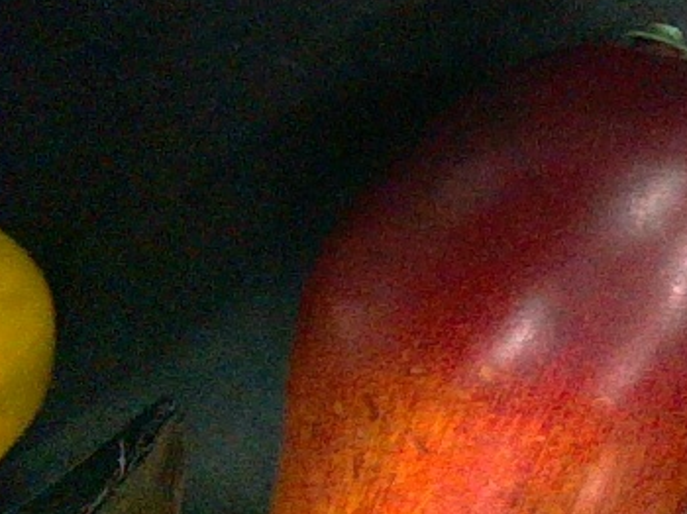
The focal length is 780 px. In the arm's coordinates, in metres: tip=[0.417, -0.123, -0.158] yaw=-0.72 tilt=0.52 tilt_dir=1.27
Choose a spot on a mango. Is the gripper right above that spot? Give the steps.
Mango: at (540, 367)
Where the gripper would land: (503, 432)
Gap right in the image: about 0.006 m
Gap up in the image: about 0.010 m
Image right, in the arm's axes = (cos(yaw), sin(yaw)) = (cos(-0.72), sin(-0.72)) = (0.752, -0.659)
Image up, in the arm's axes = (-sin(yaw), cos(yaw)) = (0.659, 0.752)
Move = gap right * image right + gap up * image up = 0.006 * (0.752, -0.659) + 0.010 * (0.659, 0.752) = (0.011, 0.004) m
Target = tip + move = (0.417, -0.123) + (0.011, 0.004) = (0.428, -0.119) m
Length of the move = sqrt(0.011^2 + 0.004^2) = 0.012 m
Lined up (within 0.02 m)? 0.012 < 0.02, so yes
